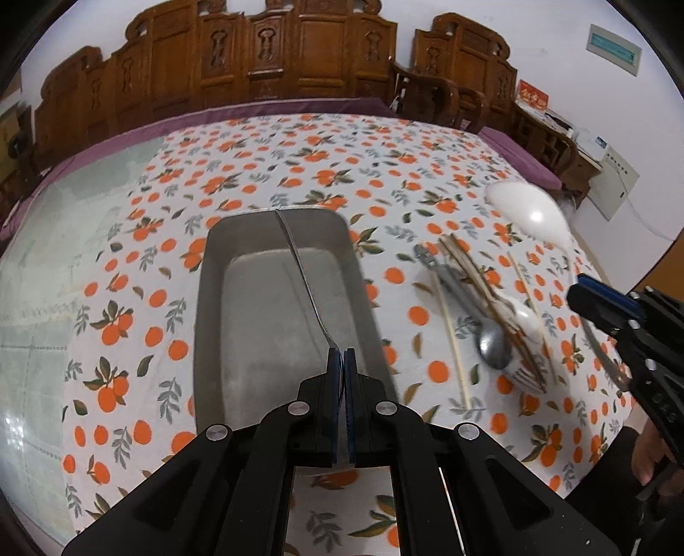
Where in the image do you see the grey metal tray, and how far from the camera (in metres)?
(212, 299), 0.196 metres

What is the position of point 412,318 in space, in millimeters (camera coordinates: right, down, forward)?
(67, 26, 240)

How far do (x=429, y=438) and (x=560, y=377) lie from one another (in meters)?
0.28

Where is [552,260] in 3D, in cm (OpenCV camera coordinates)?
(34.9, -5.1, 33.0)

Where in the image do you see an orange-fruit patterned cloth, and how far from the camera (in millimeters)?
(299,170), 362 millimeters

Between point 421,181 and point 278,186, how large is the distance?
0.737ft

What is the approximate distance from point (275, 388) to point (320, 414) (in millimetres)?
122

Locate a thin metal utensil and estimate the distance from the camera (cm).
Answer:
(301, 273), 25.2 cm

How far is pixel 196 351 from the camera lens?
0.15 m

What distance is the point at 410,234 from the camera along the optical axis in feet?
1.00

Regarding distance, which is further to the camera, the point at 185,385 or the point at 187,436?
the point at 185,385

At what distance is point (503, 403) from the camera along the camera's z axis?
197 millimetres

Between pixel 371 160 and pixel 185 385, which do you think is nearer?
pixel 185 385

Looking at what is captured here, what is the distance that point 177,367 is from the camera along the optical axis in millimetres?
186

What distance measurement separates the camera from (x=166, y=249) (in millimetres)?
255

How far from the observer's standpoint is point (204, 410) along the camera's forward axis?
13.6 centimetres

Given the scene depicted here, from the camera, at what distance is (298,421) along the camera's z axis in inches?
2.94

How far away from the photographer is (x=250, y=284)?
0.783ft

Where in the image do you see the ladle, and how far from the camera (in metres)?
(530, 210), 0.118 metres

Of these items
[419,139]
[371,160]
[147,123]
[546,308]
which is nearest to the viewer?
[546,308]

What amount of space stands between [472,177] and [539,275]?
241 mm
